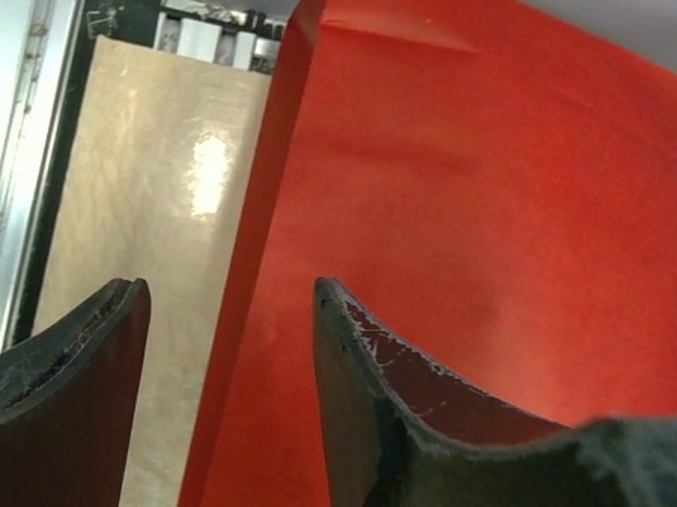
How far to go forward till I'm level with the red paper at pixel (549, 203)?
8.3 cm ahead.

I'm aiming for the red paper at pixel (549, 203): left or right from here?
Pretty sure it's right.

